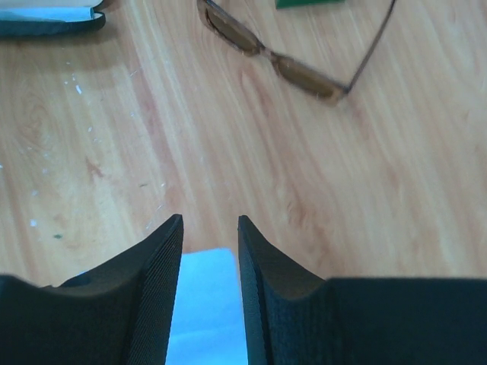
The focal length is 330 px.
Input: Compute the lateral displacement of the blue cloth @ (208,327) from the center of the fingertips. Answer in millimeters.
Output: Left 6mm.
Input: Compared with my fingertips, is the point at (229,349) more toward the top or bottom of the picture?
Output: Bottom.
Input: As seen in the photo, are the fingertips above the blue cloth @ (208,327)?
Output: Yes.
